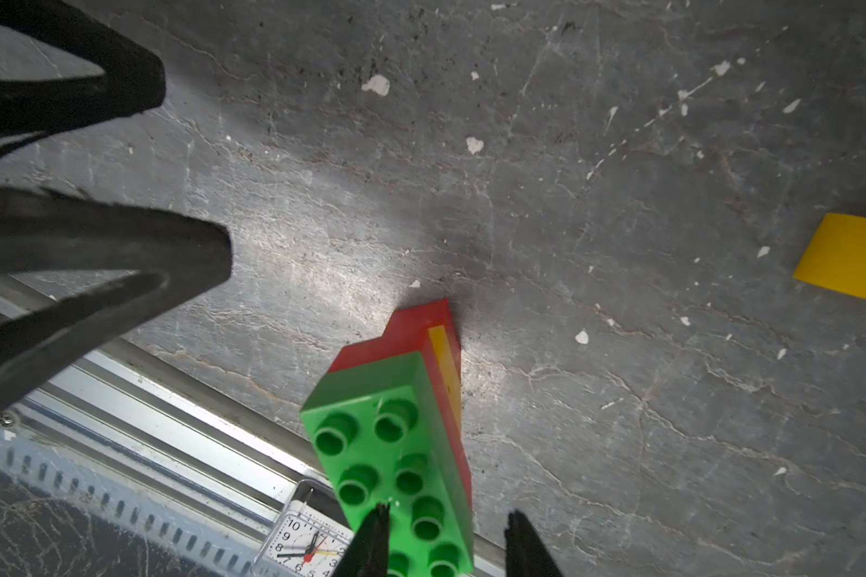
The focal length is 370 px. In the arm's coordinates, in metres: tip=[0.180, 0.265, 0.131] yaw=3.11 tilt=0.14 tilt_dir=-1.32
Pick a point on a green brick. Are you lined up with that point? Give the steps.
Green brick: at (394, 461)
Where the gripper would land: (456, 486)
Offset right in the image ≈ -0.017 m
Offset up in the image ≈ 0.009 m
Image right, in the arm's axes = (cos(yaw), sin(yaw)) = (cos(3.11), sin(3.11)) = (-1.000, 0.032)
Image up, in the arm's axes = (-sin(yaw), cos(yaw)) = (-0.032, -1.000)
Move = offset right * image right + offset up * image up = -0.017 * (-1.000, 0.032) + 0.009 * (-0.032, -1.000) = (0.017, -0.010) m
Target = tip + move = (0.180, 0.265) + (0.017, -0.010) = (0.197, 0.255) m
Distance to move = sqrt(0.017^2 + (-0.010)^2) = 0.01972 m
Lined up (within 0.02 m)? 0.01972 < 0.02, so yes
